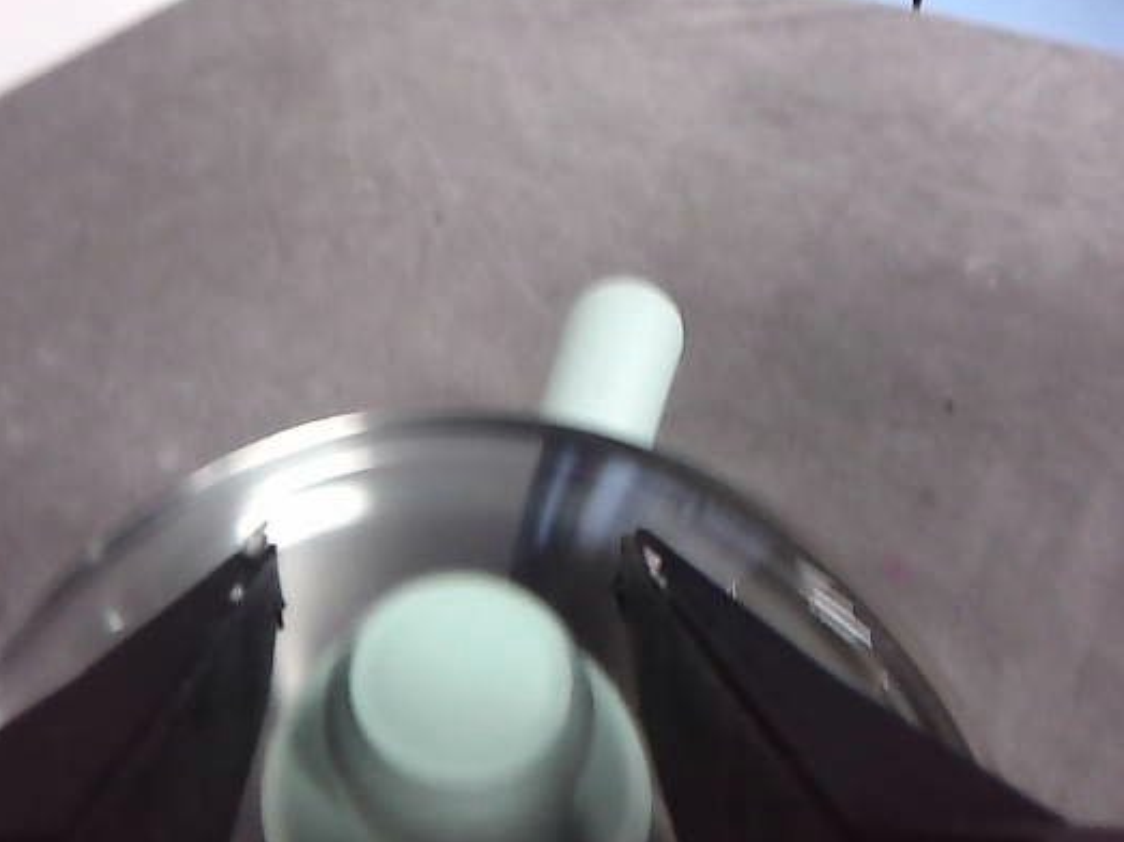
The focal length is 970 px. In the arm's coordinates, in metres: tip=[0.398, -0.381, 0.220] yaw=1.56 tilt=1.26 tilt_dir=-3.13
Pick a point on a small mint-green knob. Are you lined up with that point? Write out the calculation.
Small mint-green knob: pixel (463, 679)
Where the gripper would land if lowered straight down: (460, 569)
Gap right in the picture ≈ 0.000 m
Gap up in the picture ≈ -0.014 m
Picture right, in the arm's axes = (cos(yaw), sin(yaw)) = (cos(1.56), sin(1.56)) = (0.011, 1.000)
Picture up, in the arm's axes = (-sin(yaw), cos(yaw)) = (-1.000, 0.011)
Move = gap right × picture right + gap up × picture up = 0.000 × (0.011, 1.000) + (-0.014) × (-1.000, 0.011) = (0.014, 0.000) m
Target = tip + move = (0.398, -0.381) + (0.014, 0.000) = (0.412, -0.381) m
Length of the move = √(0.014² + 0.000²) = 0.014 m
Lined up (within 0.02 m)? 0.014 < 0.02, so yes
